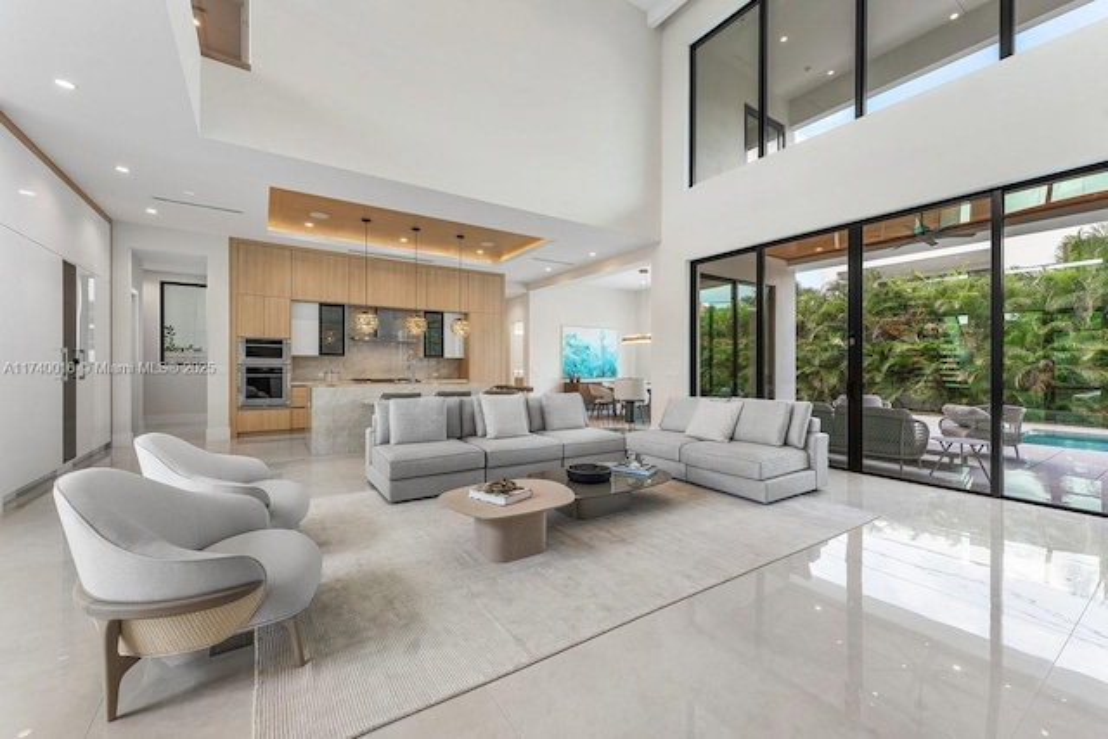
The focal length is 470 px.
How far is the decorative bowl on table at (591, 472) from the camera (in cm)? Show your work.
Edge pixels: (566, 474), (611, 474)
Physical span ≈ 37.8 cm
Span in the image = 611 - 566 = 45 px
Distance = focal length · physical span / span in the image = 470 · 37.8 / 45 = 394.8 cm
